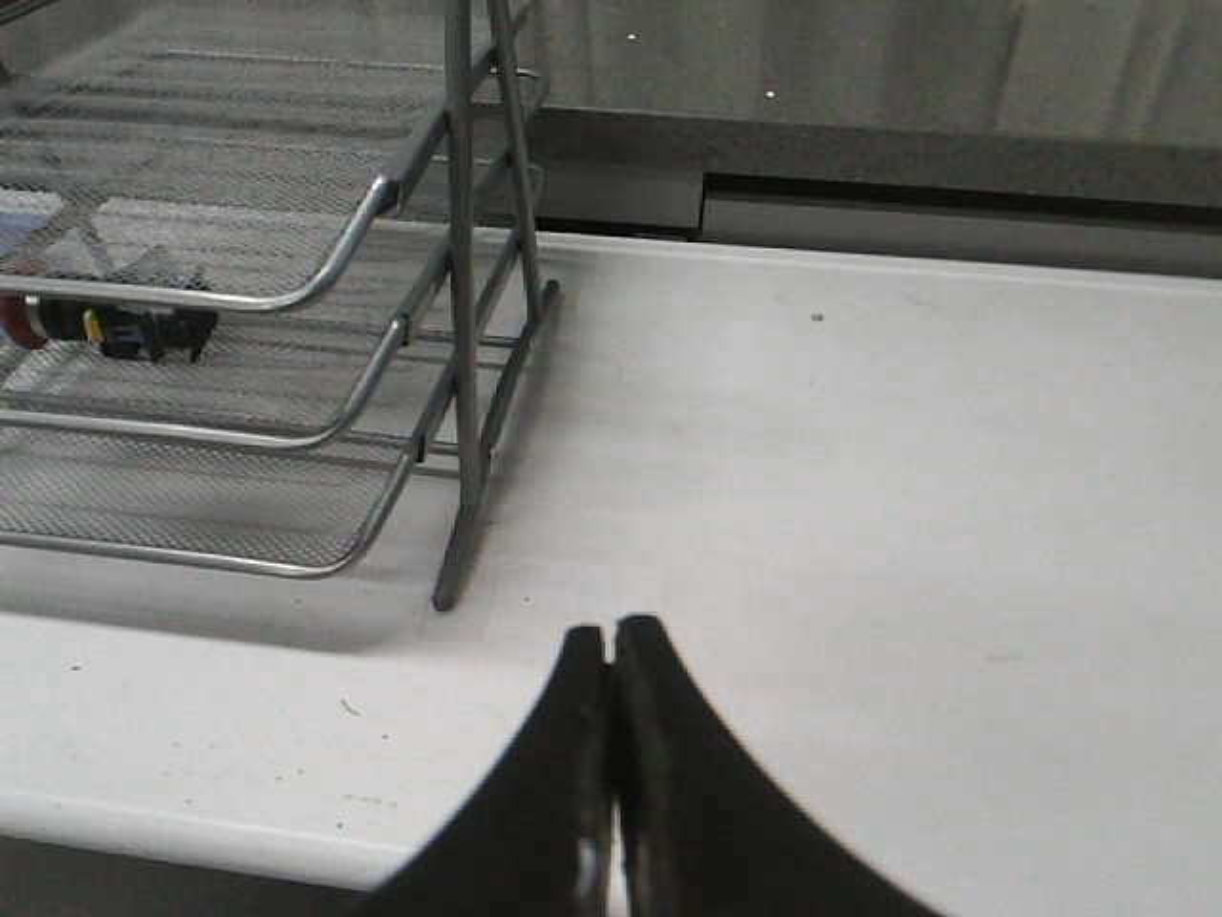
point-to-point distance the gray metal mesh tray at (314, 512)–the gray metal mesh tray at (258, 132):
0.177 m.
